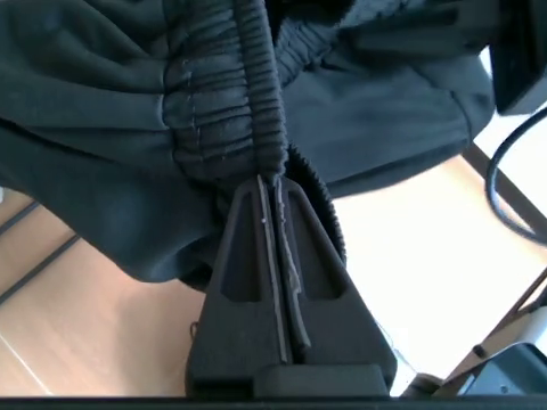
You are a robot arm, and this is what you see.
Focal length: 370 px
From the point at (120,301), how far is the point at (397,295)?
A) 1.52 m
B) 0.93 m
B) 0.93 m
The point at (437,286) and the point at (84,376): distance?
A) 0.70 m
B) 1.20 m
B) 1.20 m
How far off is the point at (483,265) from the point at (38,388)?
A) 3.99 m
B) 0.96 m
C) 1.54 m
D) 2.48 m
C) 1.54 m
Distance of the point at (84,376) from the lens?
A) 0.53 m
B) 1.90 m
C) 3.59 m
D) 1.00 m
D) 1.00 m
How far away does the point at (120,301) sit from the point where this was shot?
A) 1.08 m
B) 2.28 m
A) 1.08 m
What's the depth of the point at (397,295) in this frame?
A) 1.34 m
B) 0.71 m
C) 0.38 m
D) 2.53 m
A) 1.34 m
